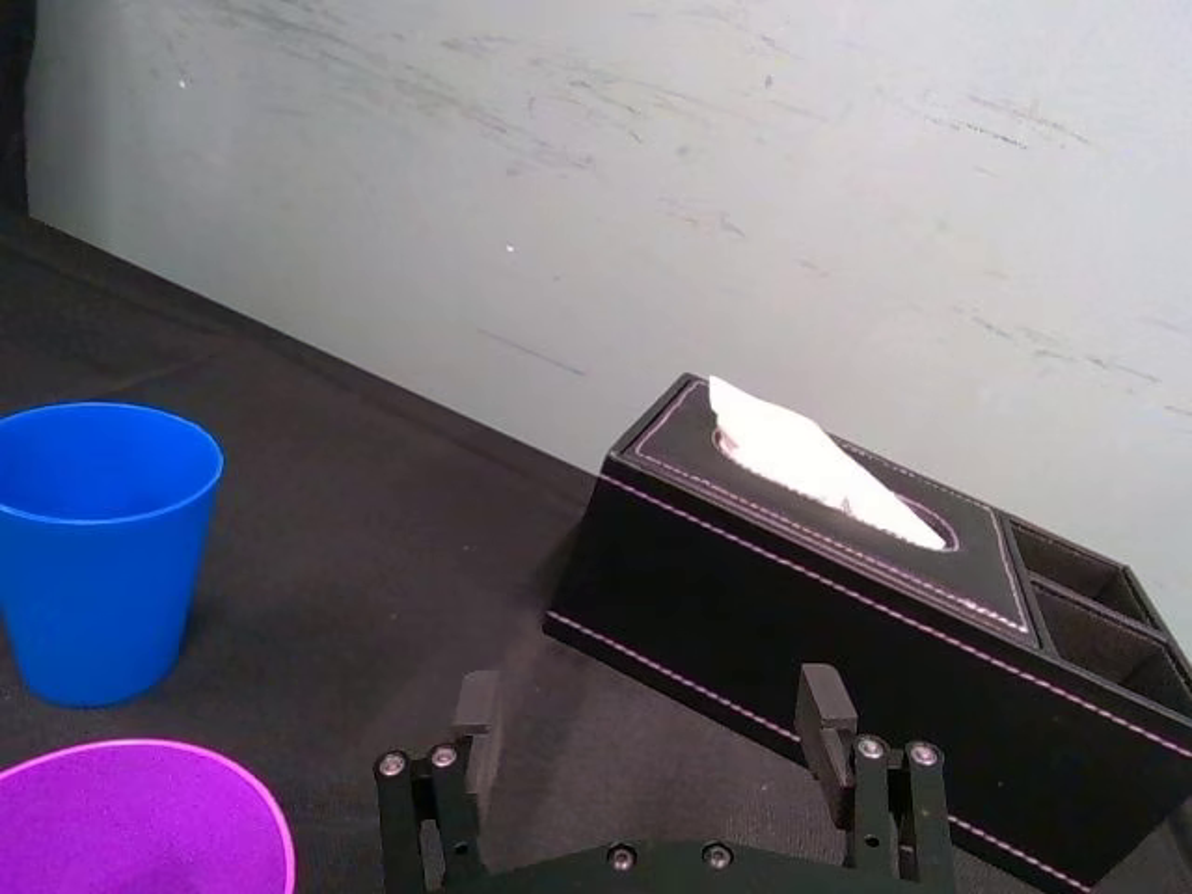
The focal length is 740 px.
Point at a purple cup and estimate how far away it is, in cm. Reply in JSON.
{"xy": [131, 814], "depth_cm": 14.9}
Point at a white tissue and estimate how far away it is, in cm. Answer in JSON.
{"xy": [775, 442], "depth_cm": 31.4}
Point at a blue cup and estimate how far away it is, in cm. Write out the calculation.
Position in the image: (105, 483)
Edges: (111, 405), (111, 703)
Apparent span = 703 - 405 = 298 px
True span ≈ 9.5 cm
Depth = focal length * true span / apparent span = 740 * 9.5 / 298 = 23.6 cm
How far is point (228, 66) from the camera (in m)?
0.728
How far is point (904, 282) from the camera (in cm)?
58.8
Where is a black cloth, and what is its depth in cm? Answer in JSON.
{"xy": [386, 548], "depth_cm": 34.1}
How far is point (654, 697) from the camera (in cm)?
31.2
